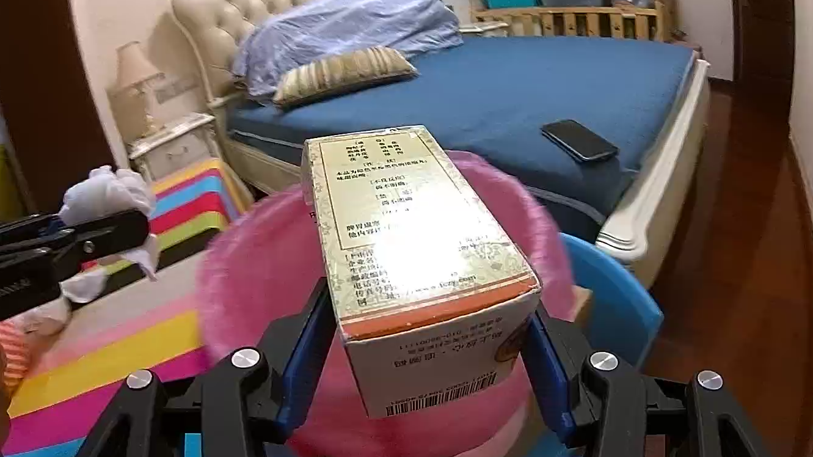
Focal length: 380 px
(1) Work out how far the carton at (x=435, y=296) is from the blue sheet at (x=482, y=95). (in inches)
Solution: 38.8 in or so.
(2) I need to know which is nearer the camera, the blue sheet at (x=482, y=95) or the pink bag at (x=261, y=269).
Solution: the pink bag
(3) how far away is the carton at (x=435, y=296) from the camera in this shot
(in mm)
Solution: I'd say 81 mm.
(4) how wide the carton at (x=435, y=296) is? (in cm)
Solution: Somewhere near 4.5 cm.
